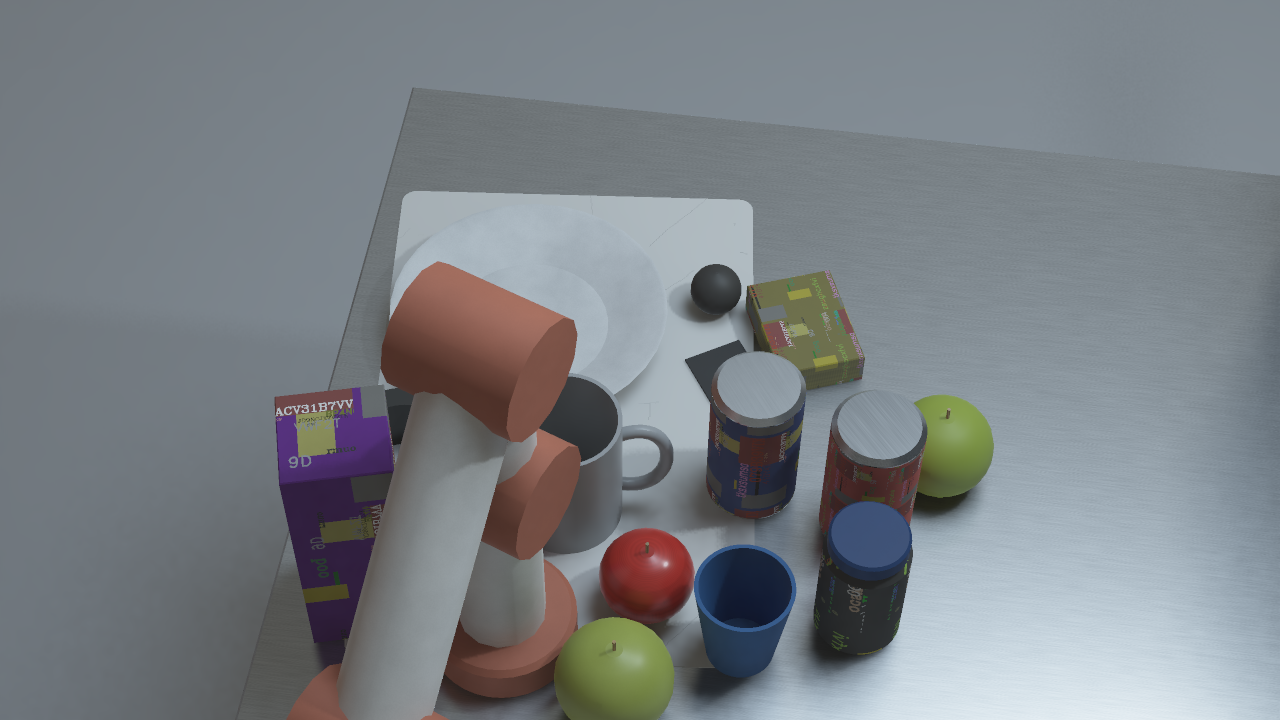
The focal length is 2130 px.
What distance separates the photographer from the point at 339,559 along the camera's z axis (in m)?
1.41

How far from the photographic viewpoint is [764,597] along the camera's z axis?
1474 mm

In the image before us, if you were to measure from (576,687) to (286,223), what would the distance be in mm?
1310

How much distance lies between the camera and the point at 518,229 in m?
1.70

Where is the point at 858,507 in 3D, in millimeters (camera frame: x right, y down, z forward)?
(146, 99, 1429)

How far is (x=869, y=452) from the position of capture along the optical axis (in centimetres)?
144.4

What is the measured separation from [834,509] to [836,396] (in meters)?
0.14

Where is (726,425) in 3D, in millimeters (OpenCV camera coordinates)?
(60, 45, 1474)

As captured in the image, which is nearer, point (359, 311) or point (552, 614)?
point (552, 614)

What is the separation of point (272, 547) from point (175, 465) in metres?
0.16

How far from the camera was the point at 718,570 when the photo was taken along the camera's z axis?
4.774 ft

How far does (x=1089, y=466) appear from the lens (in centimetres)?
158.7

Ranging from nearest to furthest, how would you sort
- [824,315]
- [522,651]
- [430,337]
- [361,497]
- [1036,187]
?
[430,337]
[361,497]
[522,651]
[824,315]
[1036,187]

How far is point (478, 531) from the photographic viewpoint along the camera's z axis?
1.24m

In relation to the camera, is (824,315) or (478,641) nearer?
(478,641)

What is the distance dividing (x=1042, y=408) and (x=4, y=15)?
67.82 inches

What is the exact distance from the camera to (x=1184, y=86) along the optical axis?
108.17 inches
